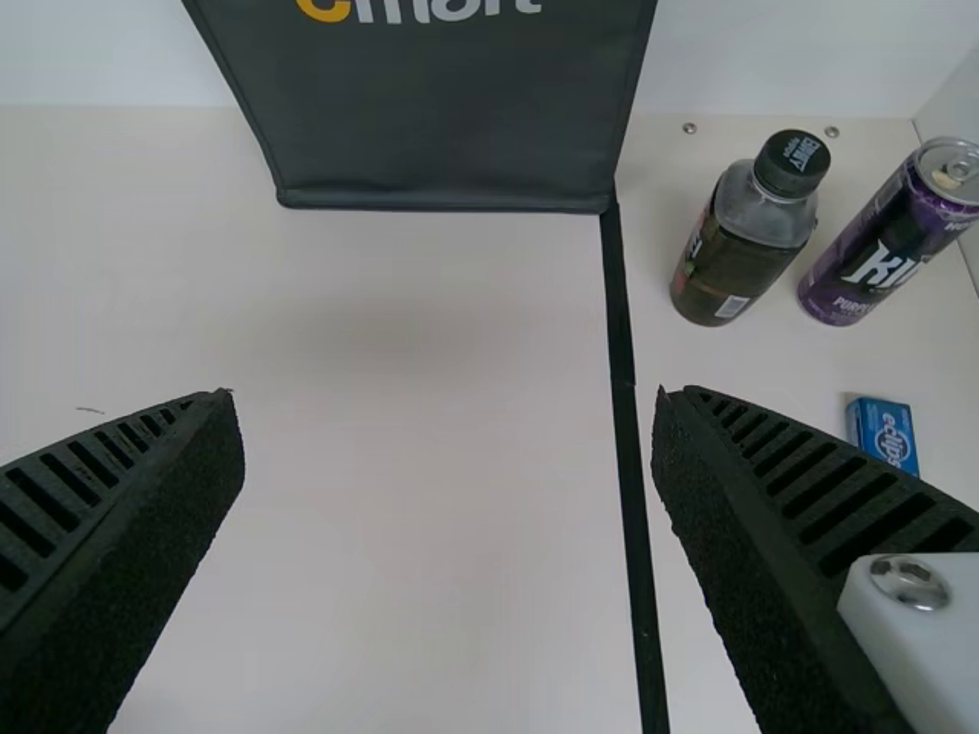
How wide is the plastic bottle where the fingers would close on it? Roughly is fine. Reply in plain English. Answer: Around 7 centimeters across.
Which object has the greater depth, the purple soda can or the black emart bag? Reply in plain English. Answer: Looks like the black emart bag.
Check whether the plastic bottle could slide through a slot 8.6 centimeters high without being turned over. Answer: nope
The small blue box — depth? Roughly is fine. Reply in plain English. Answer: 44 centimeters or so.
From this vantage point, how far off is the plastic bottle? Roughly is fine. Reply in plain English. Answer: About 38 centimeters.
